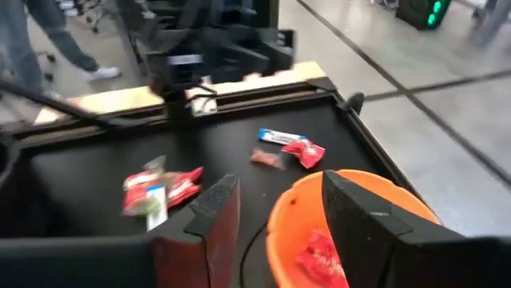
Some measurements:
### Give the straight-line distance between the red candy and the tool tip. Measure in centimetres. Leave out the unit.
27.6

